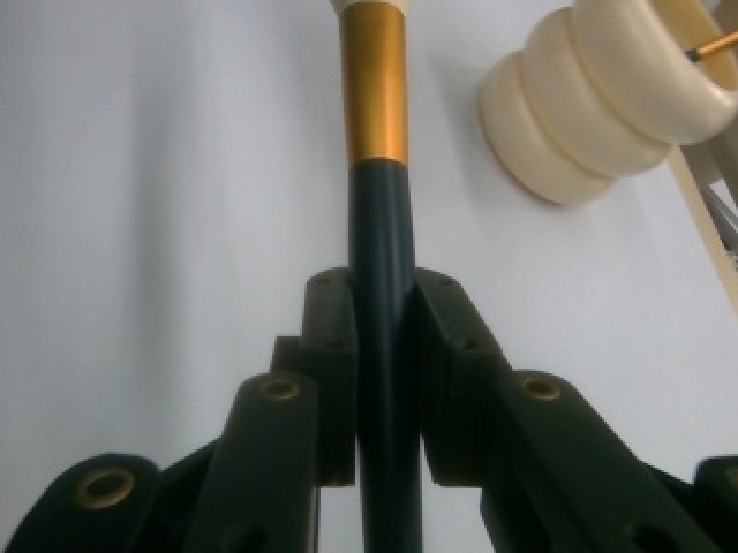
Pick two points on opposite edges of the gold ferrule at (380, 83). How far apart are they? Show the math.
Real size ≈ 1.2 cm
Opposite edges: (345, 84), (405, 83)
Apparent size = √((405 - 345)² + (84 - 83)²) = 60 px
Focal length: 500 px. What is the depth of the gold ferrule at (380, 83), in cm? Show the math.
Depth = focal length × real size / apparent size = 500 × 1.2 / 60 = 10.0 cm
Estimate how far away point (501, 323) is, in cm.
24.7
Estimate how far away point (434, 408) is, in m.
0.080
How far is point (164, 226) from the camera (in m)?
0.181
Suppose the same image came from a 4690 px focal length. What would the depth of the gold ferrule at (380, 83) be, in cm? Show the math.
Depth = focal length × real size / apparent size = 4690 × 1.2 / 60 = 93.8 cm
